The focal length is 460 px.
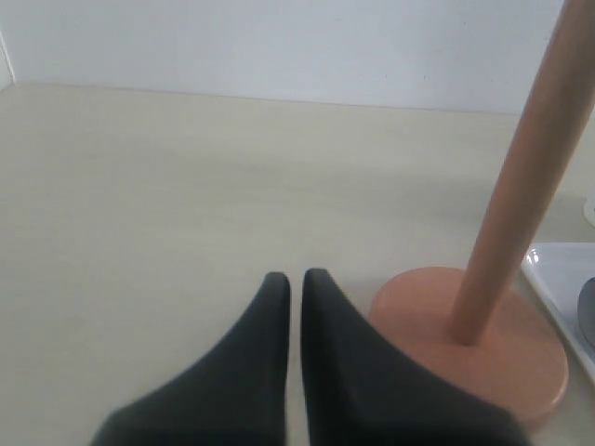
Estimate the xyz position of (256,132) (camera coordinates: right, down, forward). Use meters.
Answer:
(-0.051, -0.091, 0.592)

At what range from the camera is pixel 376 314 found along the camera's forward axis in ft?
1.017

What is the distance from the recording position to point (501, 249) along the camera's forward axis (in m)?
0.236

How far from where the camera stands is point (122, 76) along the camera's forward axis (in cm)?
67.5

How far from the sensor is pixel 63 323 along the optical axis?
1.083 ft

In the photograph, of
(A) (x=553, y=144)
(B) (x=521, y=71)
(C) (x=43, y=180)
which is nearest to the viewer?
(A) (x=553, y=144)

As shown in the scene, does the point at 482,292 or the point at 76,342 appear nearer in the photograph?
the point at 482,292

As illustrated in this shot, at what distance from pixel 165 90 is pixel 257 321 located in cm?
65.1

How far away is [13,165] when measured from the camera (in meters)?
0.504

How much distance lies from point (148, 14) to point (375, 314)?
0.514m

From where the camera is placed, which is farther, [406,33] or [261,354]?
[406,33]

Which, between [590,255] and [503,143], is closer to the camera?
[590,255]

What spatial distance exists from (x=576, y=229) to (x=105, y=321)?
0.424m

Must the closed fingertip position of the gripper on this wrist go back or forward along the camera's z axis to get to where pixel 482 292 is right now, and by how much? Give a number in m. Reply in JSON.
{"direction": "forward", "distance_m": 0.135}

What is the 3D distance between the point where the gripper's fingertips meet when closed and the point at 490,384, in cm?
19.7

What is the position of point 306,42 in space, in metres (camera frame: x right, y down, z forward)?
(0.014, -0.217, 0.622)

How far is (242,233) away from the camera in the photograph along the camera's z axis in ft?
1.378

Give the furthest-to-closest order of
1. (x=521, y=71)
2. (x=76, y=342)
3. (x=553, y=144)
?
(x=521, y=71) → (x=76, y=342) → (x=553, y=144)

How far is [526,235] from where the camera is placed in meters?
0.231

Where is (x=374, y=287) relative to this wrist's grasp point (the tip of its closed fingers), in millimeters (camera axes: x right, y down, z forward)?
(62, 37, 249)

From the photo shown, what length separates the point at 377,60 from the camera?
2.069 ft

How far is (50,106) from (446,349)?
0.598 meters

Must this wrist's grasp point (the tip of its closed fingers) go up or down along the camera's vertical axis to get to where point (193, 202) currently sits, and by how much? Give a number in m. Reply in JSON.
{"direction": "up", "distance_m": 0.032}

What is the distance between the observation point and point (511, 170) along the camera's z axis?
0.218 metres

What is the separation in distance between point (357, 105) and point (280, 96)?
11.4cm

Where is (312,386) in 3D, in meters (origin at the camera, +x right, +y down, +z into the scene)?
(0.004, 0.039, 0.097)

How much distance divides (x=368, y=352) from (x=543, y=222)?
1.432ft
